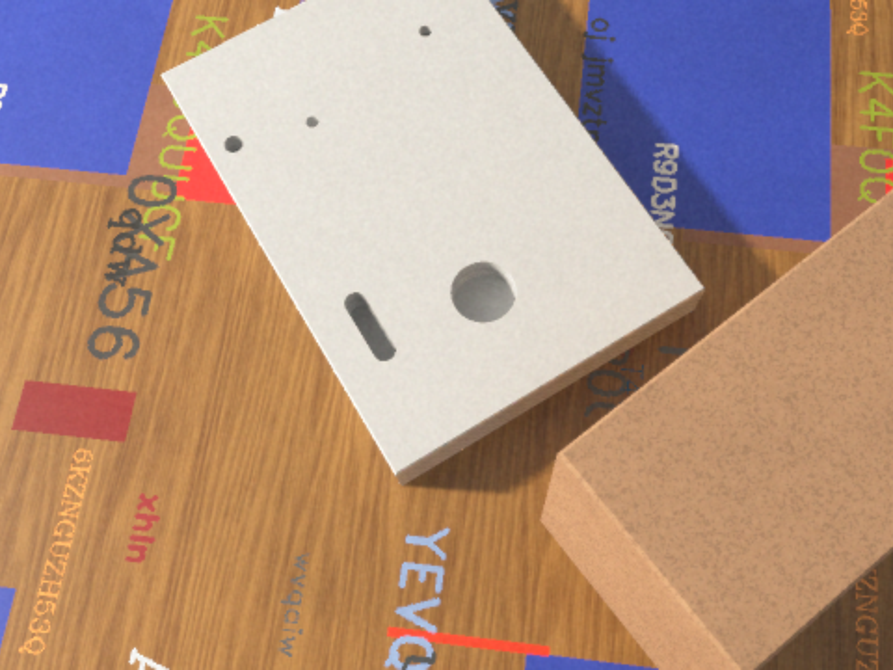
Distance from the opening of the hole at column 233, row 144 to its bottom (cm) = 0.8
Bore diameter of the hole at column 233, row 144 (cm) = 0.6
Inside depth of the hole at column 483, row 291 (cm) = 1.1
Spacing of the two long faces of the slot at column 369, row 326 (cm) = 0.7
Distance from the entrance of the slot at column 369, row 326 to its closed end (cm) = 1.2
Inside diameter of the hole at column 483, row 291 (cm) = 2.0
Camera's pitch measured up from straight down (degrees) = 19
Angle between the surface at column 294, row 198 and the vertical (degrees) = 90
